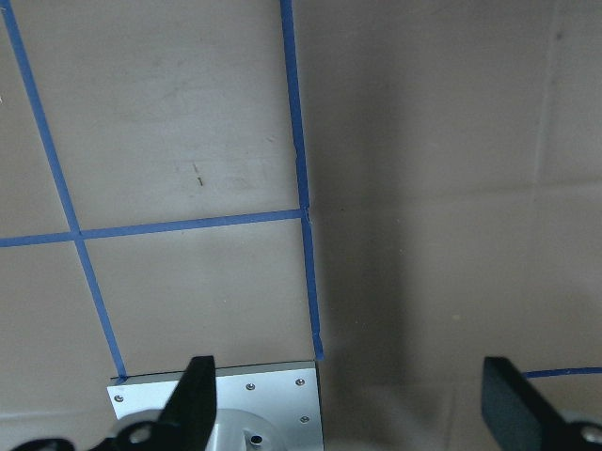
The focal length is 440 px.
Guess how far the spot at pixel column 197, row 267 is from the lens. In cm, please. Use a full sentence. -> The spot at pixel column 197, row 267 lies at roughly 47.2 centimetres from the camera.
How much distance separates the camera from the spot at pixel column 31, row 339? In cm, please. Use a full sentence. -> Looking through the camera, the spot at pixel column 31, row 339 is about 50.0 centimetres away.
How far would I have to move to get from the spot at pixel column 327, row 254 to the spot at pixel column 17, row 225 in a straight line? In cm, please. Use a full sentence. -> As the crow flies, the spot at pixel column 327, row 254 to the spot at pixel column 17, row 225 is 32.4 centimetres.
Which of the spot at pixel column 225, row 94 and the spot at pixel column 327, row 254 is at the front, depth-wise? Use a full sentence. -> Of the spot at pixel column 327, row 254 and the spot at pixel column 225, row 94, the one nearer the lens is the spot at pixel column 225, row 94.
